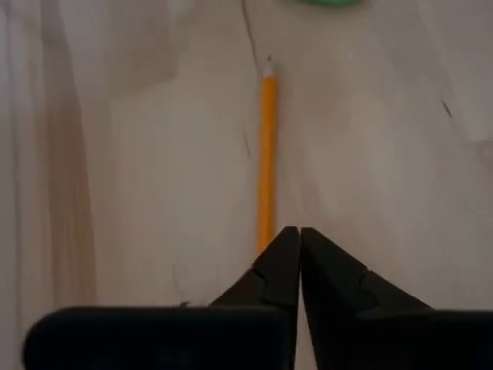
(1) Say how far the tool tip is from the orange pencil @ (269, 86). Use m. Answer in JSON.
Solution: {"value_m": 0.094}
